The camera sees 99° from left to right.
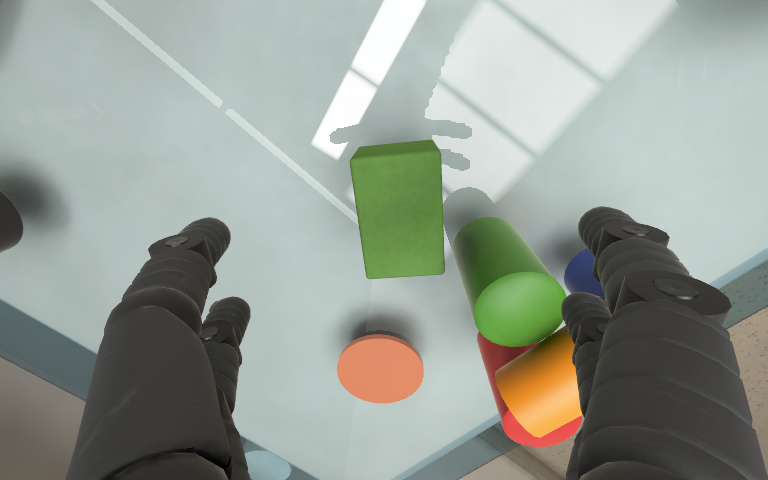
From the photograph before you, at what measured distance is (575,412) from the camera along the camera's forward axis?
188 millimetres

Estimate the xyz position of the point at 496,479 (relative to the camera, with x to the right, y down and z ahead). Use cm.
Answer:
(45.8, 97.6, 135.1)

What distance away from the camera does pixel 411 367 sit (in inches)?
13.29

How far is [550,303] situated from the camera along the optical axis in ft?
0.644

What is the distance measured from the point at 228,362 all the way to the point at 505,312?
0.505 feet

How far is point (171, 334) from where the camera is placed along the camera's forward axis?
0.211 feet

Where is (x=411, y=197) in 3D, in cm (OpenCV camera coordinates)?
(1.8, -2.8, 21.8)

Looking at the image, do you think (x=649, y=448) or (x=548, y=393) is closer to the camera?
(x=649, y=448)

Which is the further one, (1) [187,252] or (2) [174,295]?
(1) [187,252]

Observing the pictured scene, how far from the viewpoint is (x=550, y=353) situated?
0.641ft

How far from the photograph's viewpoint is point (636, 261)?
3.26 inches

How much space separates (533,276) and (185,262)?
173 mm

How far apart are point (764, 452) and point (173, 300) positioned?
256.4cm

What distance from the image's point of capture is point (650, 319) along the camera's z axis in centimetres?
6.1

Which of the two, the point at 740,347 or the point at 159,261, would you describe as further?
the point at 740,347

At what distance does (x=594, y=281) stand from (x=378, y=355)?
203 mm

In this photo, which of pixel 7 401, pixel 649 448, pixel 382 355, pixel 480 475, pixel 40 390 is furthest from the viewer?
pixel 480 475

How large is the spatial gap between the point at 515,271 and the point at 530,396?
0.241ft

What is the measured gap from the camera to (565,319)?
13.2 cm

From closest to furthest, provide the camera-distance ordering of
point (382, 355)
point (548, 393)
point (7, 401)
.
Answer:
1. point (548, 393)
2. point (382, 355)
3. point (7, 401)

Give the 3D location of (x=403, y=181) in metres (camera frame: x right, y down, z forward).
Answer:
(0.013, -0.038, 0.213)

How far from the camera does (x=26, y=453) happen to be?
0.531 metres

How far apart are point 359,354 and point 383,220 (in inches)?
6.68
